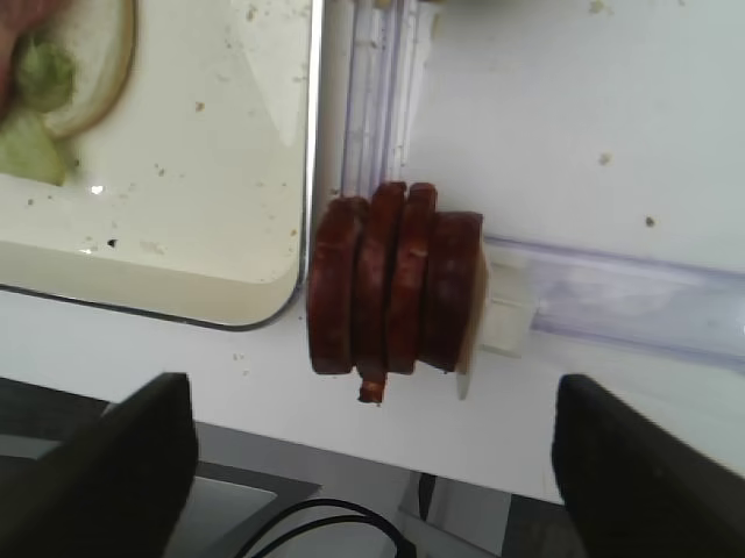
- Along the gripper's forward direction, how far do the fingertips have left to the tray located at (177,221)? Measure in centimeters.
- It's 11.9cm.
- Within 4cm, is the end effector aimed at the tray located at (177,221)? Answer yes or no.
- no
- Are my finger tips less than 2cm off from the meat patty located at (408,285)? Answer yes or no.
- no
